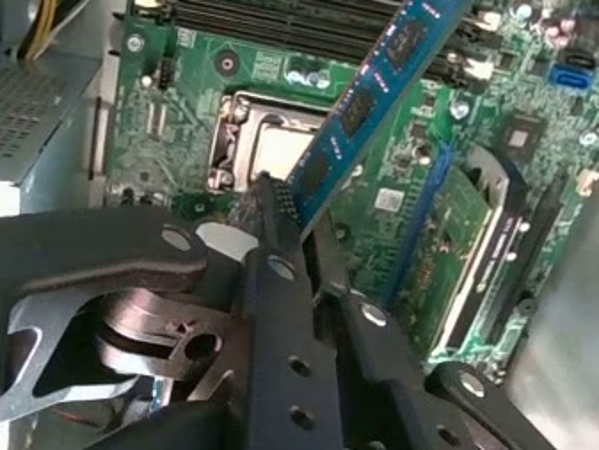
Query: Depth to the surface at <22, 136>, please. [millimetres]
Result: About 233 millimetres
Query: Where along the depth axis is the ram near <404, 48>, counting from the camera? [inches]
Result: About 6.1 inches
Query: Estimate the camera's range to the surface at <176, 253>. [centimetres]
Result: About 11.4 centimetres
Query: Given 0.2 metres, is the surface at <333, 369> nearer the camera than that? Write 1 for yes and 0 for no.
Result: 1
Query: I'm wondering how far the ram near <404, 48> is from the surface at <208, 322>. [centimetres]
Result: About 7.6 centimetres
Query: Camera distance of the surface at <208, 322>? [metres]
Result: About 0.117 metres
